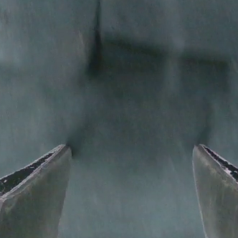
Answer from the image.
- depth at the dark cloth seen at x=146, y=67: 129 mm
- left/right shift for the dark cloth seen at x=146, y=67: 7 mm right
